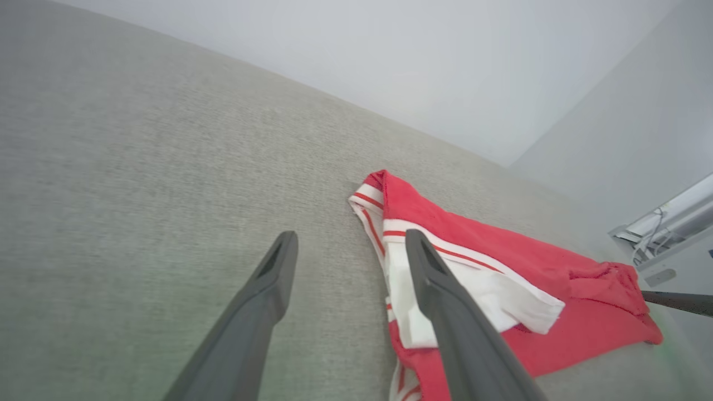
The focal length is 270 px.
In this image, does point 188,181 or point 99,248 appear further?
point 188,181

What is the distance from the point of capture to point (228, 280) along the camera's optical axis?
147mm

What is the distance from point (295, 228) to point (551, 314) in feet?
0.641

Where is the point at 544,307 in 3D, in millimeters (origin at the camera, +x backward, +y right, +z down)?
(-192, 136, 83)

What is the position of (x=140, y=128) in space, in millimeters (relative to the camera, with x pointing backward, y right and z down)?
(-186, -150, -44)

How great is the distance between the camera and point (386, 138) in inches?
12.85

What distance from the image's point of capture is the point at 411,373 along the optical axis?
0.153 m

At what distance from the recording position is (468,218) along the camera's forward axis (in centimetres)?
28.7

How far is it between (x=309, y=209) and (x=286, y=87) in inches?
7.03

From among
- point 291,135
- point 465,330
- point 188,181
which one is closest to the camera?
point 465,330

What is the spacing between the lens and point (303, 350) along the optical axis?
143mm

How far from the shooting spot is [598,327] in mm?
275

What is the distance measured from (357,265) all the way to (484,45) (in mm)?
542

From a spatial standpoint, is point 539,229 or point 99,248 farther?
point 539,229

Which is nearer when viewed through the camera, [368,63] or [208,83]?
[208,83]

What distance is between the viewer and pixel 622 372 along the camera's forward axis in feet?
0.846

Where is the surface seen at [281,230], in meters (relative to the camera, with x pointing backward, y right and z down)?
(-0.179, -0.049, 0.025)

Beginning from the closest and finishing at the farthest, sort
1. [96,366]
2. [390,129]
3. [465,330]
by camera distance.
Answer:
[465,330] → [96,366] → [390,129]

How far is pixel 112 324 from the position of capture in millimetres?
114

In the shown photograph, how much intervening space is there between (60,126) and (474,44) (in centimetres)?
60.4

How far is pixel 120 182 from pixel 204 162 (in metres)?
0.049

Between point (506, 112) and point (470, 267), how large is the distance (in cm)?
59.6

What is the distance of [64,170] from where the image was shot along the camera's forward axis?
14.5 centimetres
